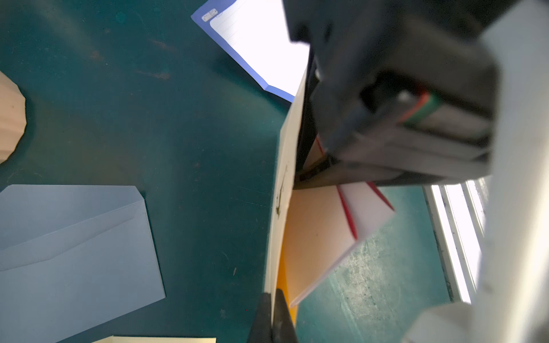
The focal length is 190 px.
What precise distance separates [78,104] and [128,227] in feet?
0.571

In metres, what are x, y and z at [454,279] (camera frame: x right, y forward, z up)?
(0.215, 0.224, -0.104)

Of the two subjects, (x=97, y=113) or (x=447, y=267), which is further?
(x=97, y=113)

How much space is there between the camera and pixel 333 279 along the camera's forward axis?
21.9 cm

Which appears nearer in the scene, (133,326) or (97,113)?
(133,326)

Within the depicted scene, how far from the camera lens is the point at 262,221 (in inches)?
9.02

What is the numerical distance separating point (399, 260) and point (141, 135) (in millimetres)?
351

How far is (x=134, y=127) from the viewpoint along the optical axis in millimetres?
249

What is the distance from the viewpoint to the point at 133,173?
23.5cm

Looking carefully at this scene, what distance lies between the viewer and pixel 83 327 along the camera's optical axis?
198mm

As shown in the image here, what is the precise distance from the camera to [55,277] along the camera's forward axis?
0.207 meters

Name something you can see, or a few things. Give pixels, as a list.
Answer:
- folded letter paper (366, 214)
- tan envelope (315, 237)

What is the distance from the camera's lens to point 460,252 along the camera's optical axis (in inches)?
9.09

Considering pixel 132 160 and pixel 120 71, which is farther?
pixel 120 71

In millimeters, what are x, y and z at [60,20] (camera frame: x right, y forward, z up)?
(-305, 279, 223)

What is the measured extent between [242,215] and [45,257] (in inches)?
8.66

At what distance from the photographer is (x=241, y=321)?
206mm

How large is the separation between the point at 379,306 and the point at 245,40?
0.343 meters
